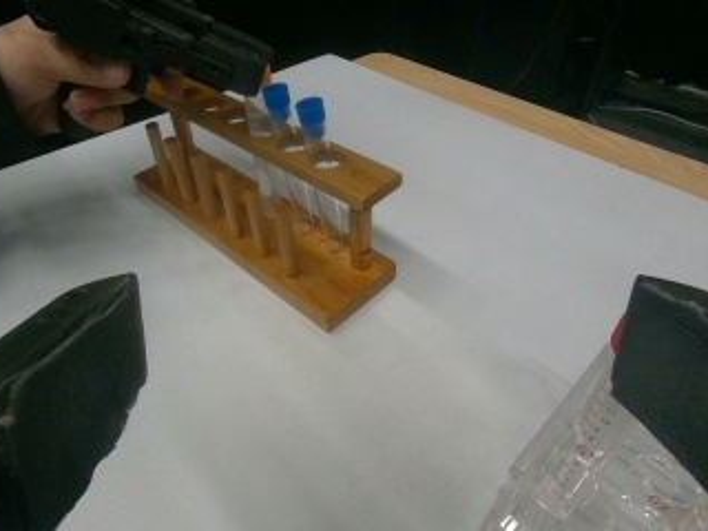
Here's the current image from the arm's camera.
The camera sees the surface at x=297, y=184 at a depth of 13.2 inches.
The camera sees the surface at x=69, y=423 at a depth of 2.5 inches.
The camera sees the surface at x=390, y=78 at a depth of 23.0 inches.
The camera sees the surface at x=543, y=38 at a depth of 56.3 inches.
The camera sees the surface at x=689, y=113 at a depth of 70.2 inches.
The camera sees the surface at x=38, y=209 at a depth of 15.9 inches.
